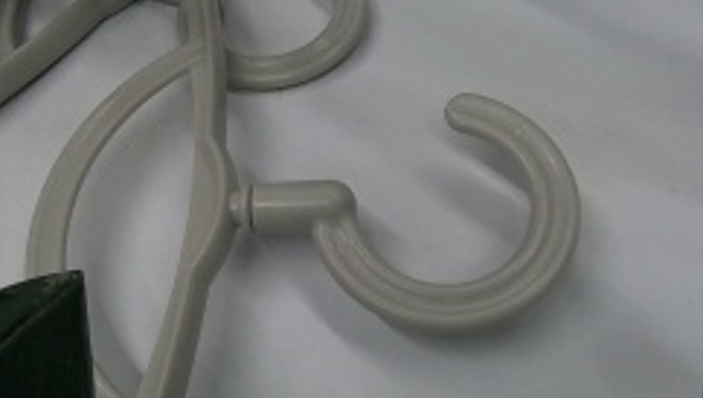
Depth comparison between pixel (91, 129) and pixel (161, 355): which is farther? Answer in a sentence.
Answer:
Depth comparison of pixel (91, 129) and pixel (161, 355): the farther is pixel (91, 129).
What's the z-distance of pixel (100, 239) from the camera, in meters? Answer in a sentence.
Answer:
Pixel (100, 239) has a depth from the camera of 0.173 meters.
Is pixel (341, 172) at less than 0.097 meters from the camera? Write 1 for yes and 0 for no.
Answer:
0
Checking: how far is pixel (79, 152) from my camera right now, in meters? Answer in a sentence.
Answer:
The distance from the camera to pixel (79, 152) is 0.170 meters.
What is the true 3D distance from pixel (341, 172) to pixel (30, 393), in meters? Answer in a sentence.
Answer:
The segment joining pixel (341, 172) and pixel (30, 393) has a length of 0.121 meters.
